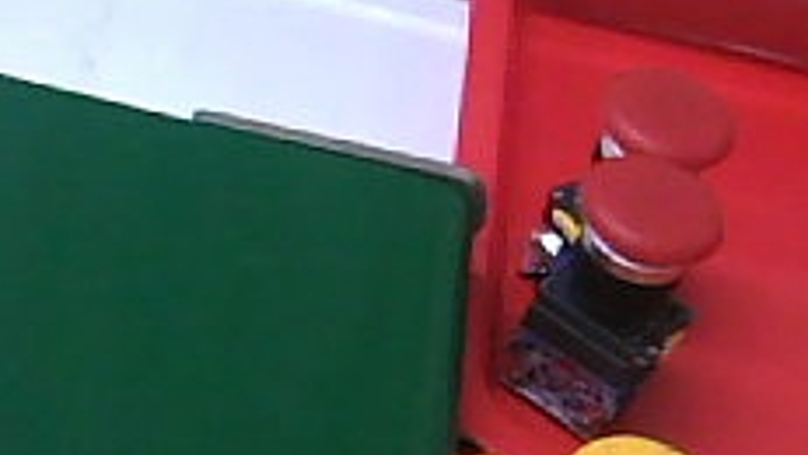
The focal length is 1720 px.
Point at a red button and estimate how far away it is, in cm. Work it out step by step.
Pixel: (666, 113)
Edge pixels: (606, 107), (734, 129)
Span in pixels = √((734 - 606)² + (129 - 107)²) = 130 px
Actual span ≈ 3.5 cm
Depth = focal length × actual span / span in pixels = 1720 × 3.5 / 130 = 46.3 cm
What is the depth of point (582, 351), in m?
0.46
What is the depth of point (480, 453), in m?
0.44
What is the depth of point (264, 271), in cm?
41.3
